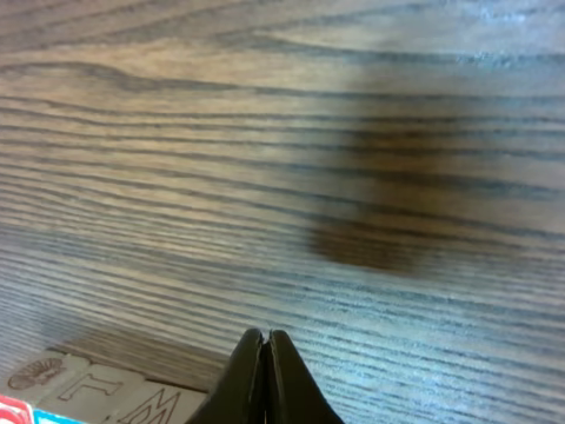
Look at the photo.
In the depth comparison of the spot at pixel (201,189) and the spot at pixel (550,337), the closer one is the spot at pixel (550,337).
Checking the spot at pixel (41,140) against the spot at pixel (310,105), the one with less depth is the spot at pixel (310,105).
Along the camera's viewing axis, the spot at pixel (321,22) is 10.5 centimeters out.
From the viewpoint of this photo, the spot at pixel (345,86) is 10.7 centimeters away.
The z-distance from the camera to the spot at pixel (389,386) is 12.3 centimeters.
Measured in 3D, the distance from the spot at pixel (310,105) to the spot at pixel (321,22) is 2.2 centimeters.
